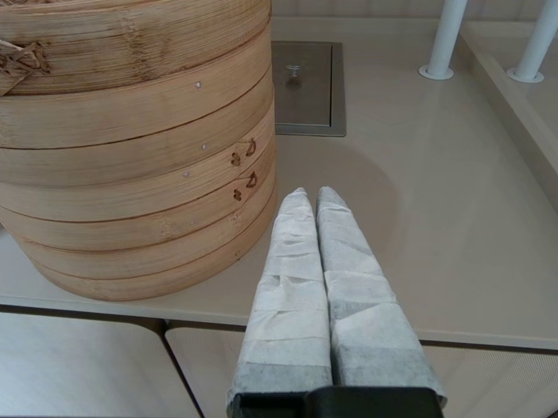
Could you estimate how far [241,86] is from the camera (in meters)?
0.21

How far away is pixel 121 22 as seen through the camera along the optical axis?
0.16 meters

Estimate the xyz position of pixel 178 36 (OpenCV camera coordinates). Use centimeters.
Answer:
(-4.6, -8.0, 17.2)

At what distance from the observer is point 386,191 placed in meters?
0.36

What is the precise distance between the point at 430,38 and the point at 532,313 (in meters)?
0.45

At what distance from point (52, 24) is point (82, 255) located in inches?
5.50

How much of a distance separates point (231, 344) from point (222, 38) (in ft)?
0.70

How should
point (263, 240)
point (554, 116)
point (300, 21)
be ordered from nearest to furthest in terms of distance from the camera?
point (263, 240), point (554, 116), point (300, 21)

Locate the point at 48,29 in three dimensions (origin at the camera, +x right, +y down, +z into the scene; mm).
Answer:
(-95, -74, 154)

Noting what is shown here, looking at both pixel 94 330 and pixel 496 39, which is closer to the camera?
pixel 94 330

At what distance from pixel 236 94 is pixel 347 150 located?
21.6cm

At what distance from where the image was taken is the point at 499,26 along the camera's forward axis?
0.61 metres

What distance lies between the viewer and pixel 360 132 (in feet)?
1.39

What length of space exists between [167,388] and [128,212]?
0.22m

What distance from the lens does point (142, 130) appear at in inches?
7.44

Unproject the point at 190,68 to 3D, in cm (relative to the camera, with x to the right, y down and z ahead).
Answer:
(-4.4, -6.9, 18.4)

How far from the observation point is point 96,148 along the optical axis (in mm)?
187

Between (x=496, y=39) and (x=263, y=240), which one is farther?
(x=496, y=39)

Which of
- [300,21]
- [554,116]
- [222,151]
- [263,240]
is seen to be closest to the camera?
[222,151]

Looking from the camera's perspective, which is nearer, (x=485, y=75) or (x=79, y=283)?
(x=79, y=283)

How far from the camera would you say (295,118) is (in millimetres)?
451

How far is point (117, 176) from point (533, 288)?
0.990 feet

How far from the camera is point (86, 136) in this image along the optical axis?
0.600 ft
